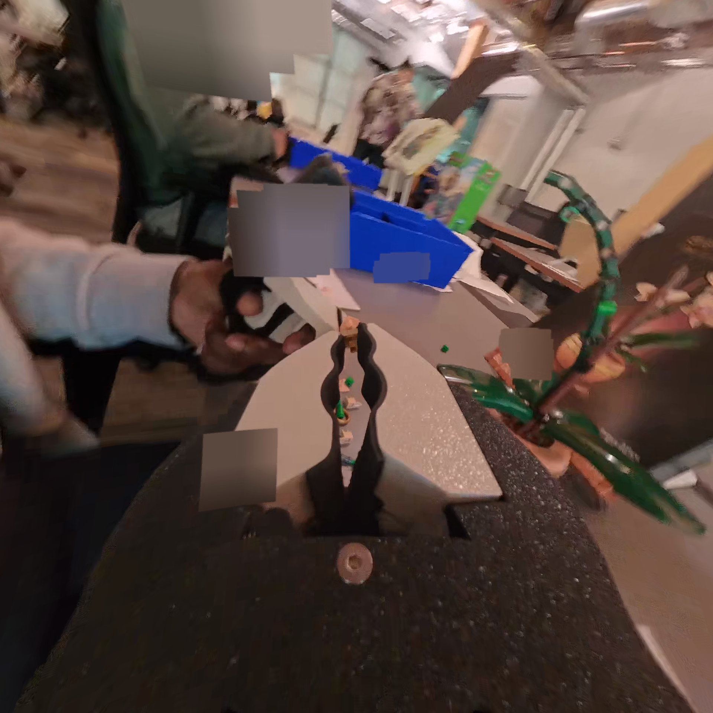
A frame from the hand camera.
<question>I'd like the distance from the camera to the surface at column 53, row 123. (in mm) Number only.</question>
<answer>3015</answer>
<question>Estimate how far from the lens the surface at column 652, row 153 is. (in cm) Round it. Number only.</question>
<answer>386</answer>
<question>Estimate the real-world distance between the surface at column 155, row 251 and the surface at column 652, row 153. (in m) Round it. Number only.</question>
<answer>5.79</answer>
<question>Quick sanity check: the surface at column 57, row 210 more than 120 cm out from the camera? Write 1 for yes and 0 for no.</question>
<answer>1</answer>
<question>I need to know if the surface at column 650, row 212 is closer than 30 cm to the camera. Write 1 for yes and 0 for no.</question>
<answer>0</answer>
